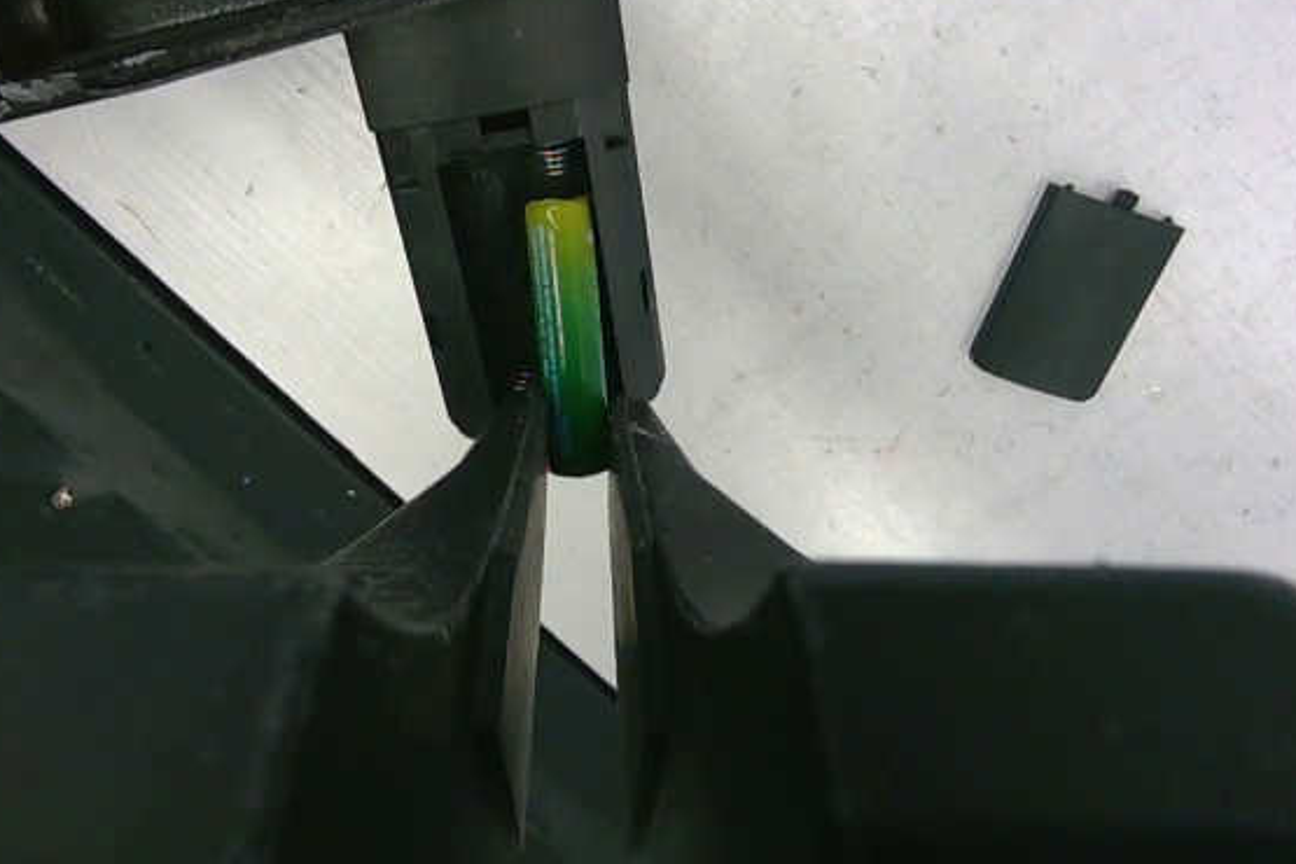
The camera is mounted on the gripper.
If I'm looking through this camera, how far away is the green battery @ (x=561, y=227)?
5.4 in
What is the longest dimension of the green battery @ (x=561, y=227)?
1.7 in
